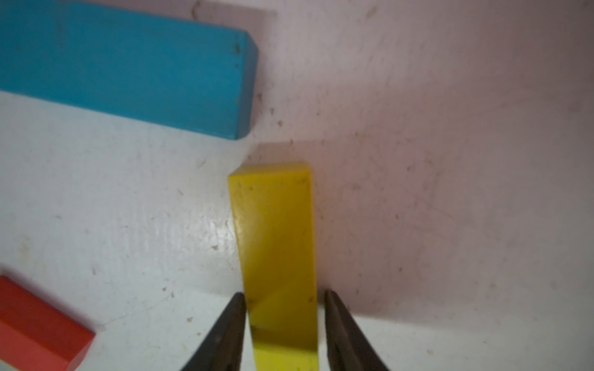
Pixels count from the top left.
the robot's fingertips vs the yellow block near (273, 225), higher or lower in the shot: lower
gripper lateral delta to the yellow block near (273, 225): 0.6 centimetres left
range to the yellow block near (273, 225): 7.2 centimetres
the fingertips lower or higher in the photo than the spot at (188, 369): higher
